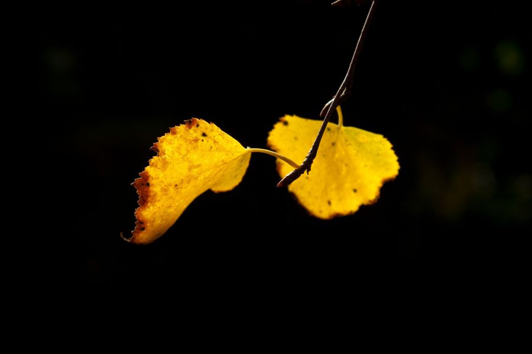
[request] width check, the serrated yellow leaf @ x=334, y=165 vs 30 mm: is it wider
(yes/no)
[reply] Yes.
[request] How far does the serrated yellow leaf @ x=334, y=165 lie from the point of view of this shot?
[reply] Around 228 mm.
